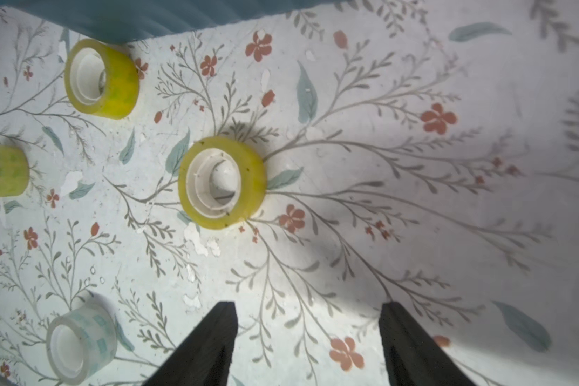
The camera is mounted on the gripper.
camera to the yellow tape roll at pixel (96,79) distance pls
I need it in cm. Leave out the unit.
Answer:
17.3
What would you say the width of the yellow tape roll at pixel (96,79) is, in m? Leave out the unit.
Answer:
0.051
